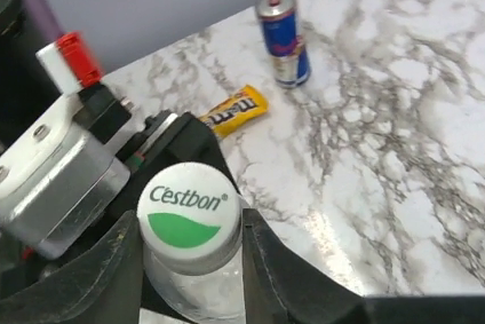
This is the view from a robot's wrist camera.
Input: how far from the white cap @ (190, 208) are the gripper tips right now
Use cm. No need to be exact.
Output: The white cap @ (190, 208) is 2 centimetres away.
